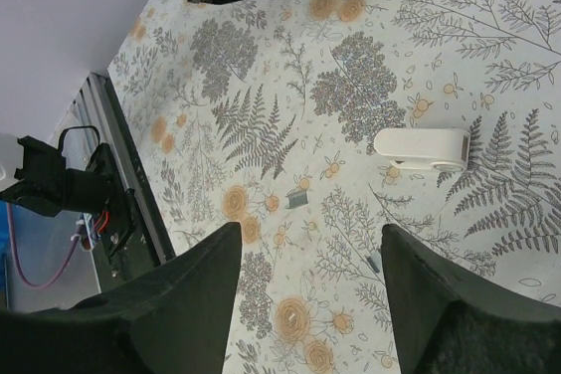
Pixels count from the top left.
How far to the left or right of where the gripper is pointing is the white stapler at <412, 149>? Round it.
Right 7 cm.
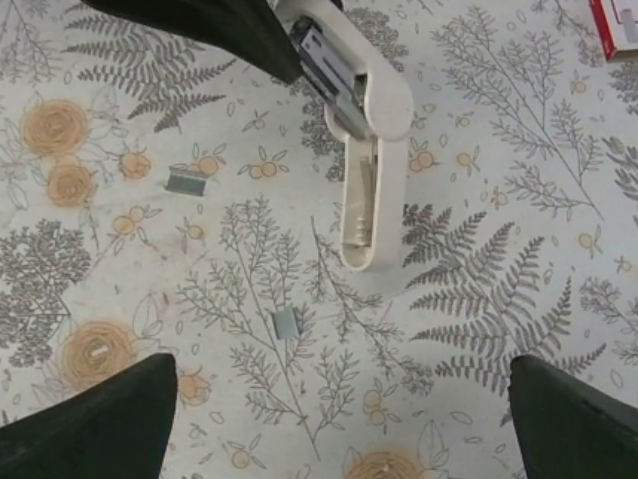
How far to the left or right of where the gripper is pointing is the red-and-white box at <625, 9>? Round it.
Right 19 cm.
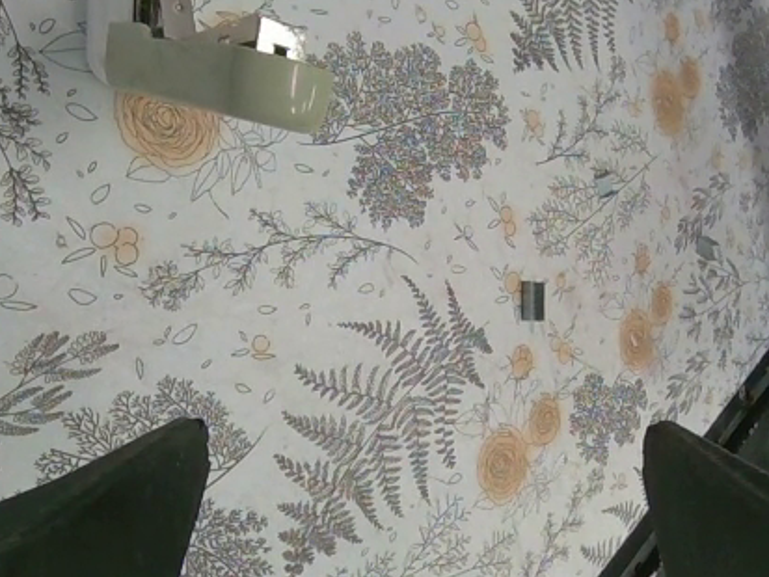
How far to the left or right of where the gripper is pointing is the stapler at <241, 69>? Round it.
Left 4 cm.
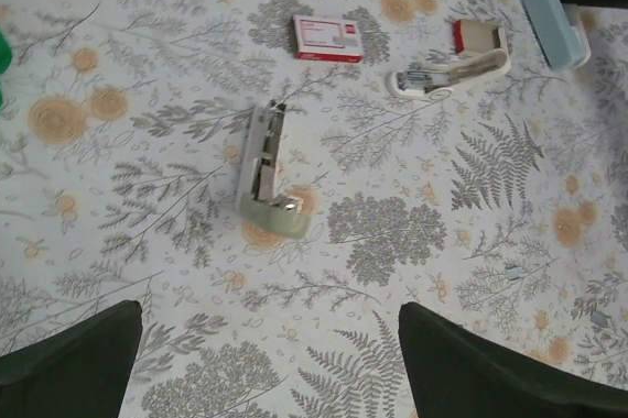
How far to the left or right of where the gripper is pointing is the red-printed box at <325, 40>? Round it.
Right 5 cm.
